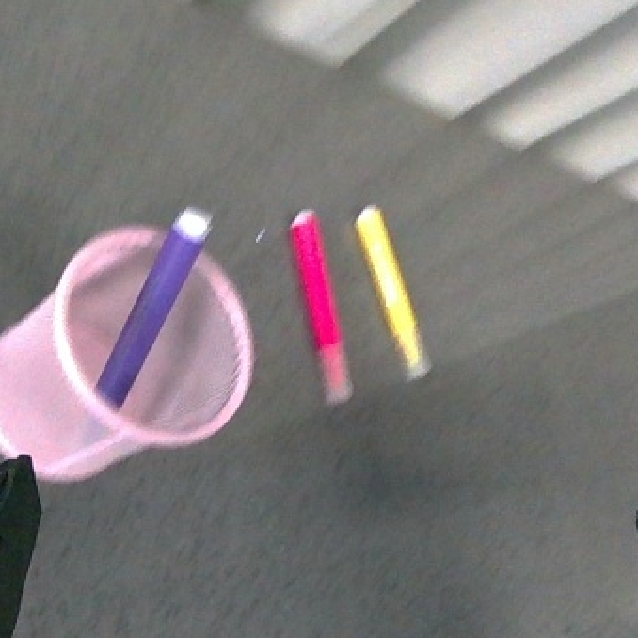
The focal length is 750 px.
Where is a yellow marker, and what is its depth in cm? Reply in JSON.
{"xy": [371, 228], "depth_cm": 60.3}
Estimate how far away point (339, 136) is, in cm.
64.2
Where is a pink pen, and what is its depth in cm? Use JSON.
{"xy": [305, 228], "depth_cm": 54.6}
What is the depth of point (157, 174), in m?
0.48
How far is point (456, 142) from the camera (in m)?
0.77
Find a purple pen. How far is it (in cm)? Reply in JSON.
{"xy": [183, 241], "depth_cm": 29.0}
